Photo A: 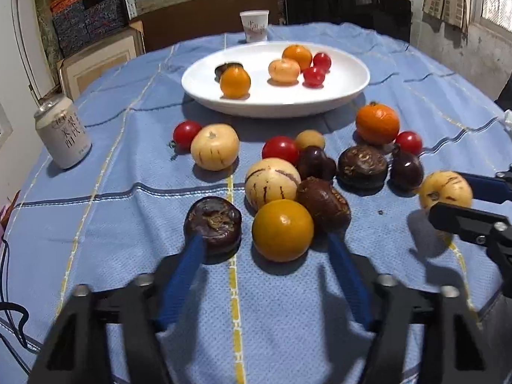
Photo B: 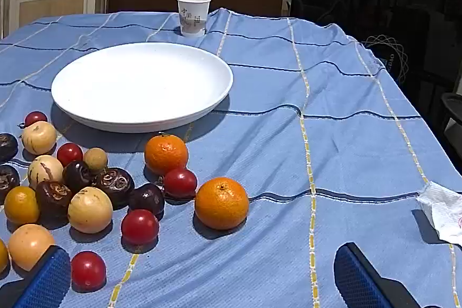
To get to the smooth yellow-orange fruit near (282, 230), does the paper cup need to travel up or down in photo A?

down

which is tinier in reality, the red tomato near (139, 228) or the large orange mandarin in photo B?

red tomato

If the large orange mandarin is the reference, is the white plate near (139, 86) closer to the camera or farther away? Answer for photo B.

farther

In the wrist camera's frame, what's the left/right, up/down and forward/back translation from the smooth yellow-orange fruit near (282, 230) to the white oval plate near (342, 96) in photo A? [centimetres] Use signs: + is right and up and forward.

(+6.7, +10.8, +8.6)

